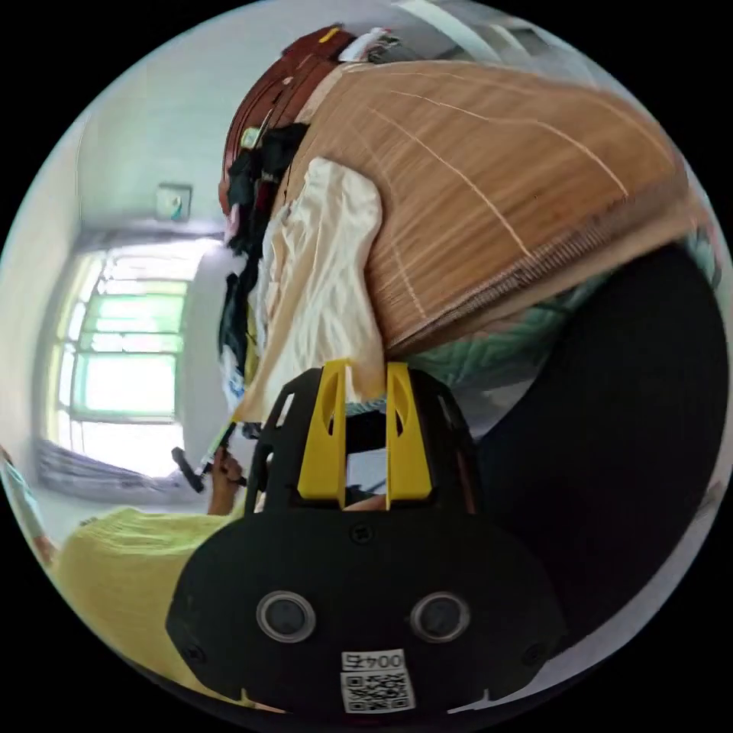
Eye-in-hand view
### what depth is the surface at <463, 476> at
6 cm.

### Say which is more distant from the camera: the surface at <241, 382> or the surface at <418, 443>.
The surface at <241, 382>.

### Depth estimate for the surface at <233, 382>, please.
98 cm.

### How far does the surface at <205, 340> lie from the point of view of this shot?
184 cm.

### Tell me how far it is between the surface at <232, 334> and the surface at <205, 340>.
134 cm.

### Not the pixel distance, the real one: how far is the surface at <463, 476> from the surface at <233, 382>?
118 cm.

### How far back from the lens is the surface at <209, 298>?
192 cm.

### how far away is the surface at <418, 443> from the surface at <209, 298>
272 cm.

